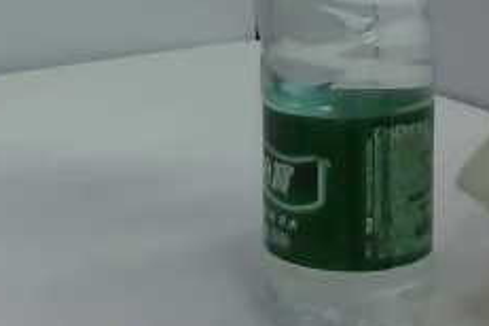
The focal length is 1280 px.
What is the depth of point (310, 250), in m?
0.43
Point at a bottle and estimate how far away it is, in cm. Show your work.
Location: (346, 7)
Opposite edges: (263, 84), (432, 84)
Span in pixels = 432 − 263 = 169 px
Real span ≈ 5.6 cm
Distance from the camera = focal length × real span ÷ span in pixels = 1280 × 5.6 ÷ 169 = 42.4 cm
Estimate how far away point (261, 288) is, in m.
0.50
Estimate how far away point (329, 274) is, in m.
0.43
